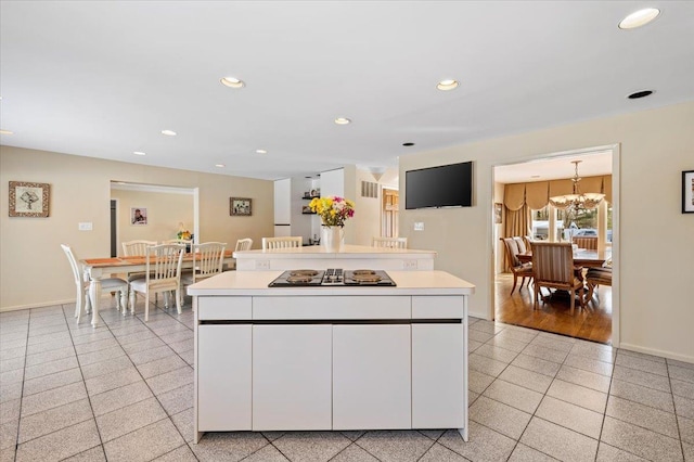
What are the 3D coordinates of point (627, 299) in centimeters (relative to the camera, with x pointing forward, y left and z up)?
(294, -270, -66)

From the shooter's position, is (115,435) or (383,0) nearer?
(383,0)

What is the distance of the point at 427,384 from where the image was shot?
1.69 metres

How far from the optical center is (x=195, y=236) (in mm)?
6109

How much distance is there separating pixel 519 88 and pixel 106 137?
445 cm

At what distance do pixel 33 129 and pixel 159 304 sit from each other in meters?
2.63

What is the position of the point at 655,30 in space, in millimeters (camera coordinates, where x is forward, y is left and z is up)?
(1668, -1685, 1093)

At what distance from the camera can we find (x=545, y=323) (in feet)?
12.2

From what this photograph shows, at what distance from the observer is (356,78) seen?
2.23 meters

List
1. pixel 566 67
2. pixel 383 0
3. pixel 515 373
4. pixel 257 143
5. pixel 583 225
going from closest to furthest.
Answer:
pixel 383 0
pixel 566 67
pixel 515 373
pixel 257 143
pixel 583 225

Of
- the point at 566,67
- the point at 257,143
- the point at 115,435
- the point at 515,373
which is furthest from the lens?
the point at 257,143

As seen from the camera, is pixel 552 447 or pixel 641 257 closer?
pixel 552 447

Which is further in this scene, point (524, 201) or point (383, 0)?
point (524, 201)

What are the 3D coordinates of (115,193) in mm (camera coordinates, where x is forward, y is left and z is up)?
(7465, 5660, 915)

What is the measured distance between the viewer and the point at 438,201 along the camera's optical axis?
4188mm

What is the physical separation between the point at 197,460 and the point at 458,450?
4.43 ft

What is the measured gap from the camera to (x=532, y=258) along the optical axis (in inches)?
179

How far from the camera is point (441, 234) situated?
4.26m

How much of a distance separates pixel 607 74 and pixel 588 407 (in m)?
2.28

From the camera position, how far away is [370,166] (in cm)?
544

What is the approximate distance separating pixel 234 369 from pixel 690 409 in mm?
2887

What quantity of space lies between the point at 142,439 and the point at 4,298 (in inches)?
170

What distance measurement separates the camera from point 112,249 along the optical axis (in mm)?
7648
